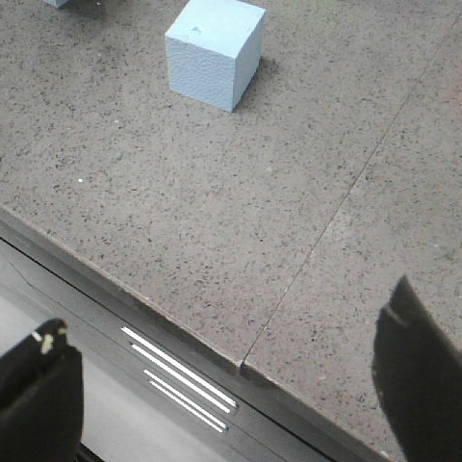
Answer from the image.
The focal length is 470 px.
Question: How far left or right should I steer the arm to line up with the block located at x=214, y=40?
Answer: left by 0.5 centimetres

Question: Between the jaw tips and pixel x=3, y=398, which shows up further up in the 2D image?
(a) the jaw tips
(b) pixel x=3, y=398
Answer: (a) the jaw tips

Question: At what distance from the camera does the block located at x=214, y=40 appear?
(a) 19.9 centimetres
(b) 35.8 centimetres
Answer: (b) 35.8 centimetres

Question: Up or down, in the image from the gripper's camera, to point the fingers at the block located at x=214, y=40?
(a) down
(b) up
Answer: (b) up

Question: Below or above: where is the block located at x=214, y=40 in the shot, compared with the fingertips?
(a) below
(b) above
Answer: (b) above

